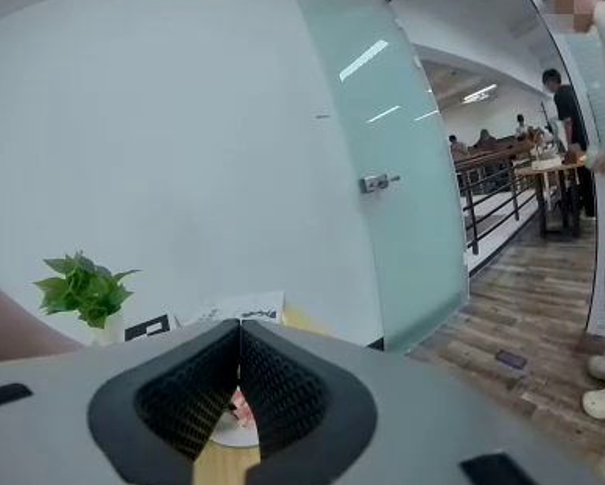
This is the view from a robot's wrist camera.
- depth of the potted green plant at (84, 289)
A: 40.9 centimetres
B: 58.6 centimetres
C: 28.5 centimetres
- A
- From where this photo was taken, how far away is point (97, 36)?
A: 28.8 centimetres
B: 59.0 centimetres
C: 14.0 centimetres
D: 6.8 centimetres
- B
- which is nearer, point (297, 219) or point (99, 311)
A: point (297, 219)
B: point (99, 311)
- B
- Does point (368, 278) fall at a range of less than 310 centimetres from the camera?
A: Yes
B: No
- A
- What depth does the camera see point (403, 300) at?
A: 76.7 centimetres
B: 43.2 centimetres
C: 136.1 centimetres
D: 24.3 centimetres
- C
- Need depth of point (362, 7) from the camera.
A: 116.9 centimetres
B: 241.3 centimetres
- A
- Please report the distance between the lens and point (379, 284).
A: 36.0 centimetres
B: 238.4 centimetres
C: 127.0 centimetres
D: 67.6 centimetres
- C
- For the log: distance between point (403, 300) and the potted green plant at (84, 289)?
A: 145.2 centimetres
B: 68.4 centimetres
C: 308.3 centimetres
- A
